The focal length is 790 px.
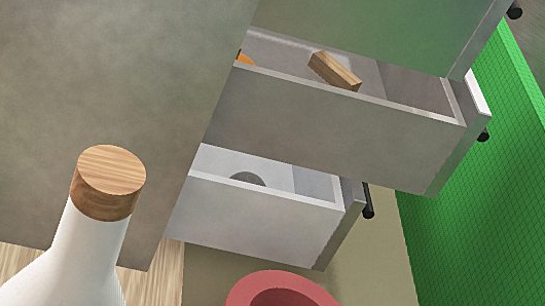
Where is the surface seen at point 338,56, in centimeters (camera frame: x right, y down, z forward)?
(6.7, -9.8, 80.3)

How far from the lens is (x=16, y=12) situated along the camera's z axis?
50.8cm

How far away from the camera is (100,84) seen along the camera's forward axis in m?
0.551

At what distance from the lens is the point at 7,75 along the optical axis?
0.541 metres

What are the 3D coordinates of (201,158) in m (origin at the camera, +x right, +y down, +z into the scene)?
(-0.072, 0.006, 0.793)

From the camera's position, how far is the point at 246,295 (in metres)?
0.649

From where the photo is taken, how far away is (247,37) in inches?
30.26

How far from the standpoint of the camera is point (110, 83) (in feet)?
1.809

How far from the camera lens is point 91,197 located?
1.062 feet

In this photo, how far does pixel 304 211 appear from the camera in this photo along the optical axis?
689 mm

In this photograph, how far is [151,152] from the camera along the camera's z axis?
0.597m
